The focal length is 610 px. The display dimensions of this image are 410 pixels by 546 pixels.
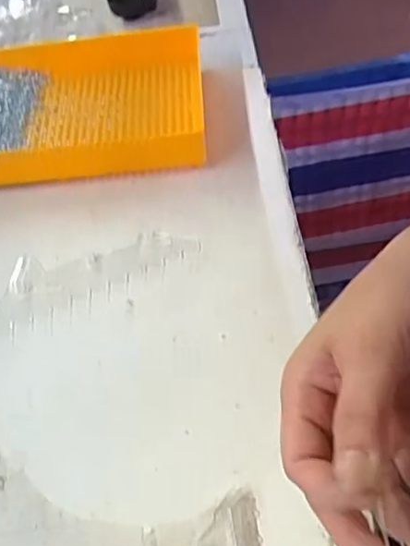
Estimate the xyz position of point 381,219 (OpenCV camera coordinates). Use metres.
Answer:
(0.387, -0.113, 1.360)

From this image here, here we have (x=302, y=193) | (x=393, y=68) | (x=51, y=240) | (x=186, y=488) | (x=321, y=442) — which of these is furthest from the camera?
(x=302, y=193)

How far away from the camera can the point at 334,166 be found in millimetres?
1231

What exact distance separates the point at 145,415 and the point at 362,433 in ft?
0.558

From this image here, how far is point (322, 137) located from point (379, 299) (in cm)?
95.5

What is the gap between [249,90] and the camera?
1.865 feet

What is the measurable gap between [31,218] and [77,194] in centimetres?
4.1

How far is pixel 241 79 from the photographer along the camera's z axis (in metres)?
0.580

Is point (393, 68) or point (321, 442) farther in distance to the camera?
point (393, 68)

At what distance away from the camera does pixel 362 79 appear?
3.601 feet

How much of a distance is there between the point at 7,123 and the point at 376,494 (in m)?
0.449

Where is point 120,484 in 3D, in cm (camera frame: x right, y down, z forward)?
(-5.1, 12.6, 35.0)

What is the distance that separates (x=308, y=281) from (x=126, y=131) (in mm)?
217

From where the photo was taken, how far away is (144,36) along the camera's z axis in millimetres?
574

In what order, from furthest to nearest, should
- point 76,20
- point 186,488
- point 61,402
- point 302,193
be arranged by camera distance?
point 302,193 > point 76,20 > point 61,402 > point 186,488

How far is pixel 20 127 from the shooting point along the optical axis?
54.6cm

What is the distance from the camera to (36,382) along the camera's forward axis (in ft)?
1.318

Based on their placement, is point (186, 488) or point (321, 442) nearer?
point (321, 442)

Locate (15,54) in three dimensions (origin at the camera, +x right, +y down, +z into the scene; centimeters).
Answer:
(-17.0, -19.3, 58.1)

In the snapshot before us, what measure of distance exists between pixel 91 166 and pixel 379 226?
0.991 m

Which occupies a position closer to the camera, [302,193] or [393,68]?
[393,68]

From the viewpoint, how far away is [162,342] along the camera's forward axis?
409mm

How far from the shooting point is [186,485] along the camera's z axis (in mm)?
345
